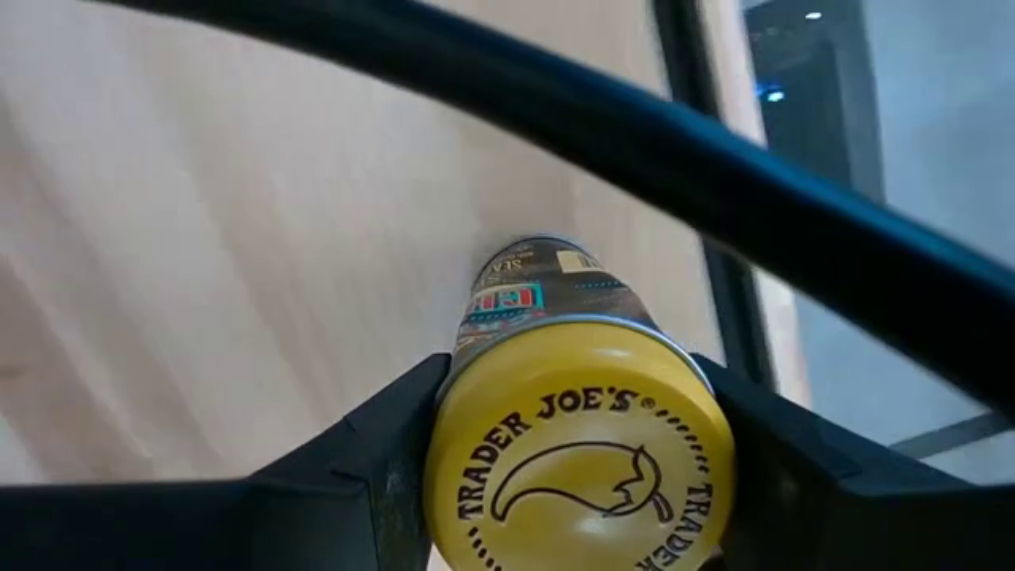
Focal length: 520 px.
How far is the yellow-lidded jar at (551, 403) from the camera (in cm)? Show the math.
Real size: about 4.2 cm
Opposite edges: (438, 403), (717, 403)
Apparent size = 717 - 438 = 279 px
Distance from the camera = focal length * real size / apparent size = 520 * 4.2 / 279 = 7.8 cm
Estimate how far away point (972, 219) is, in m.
1.042
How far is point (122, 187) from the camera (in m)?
0.169
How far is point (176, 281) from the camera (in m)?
0.180
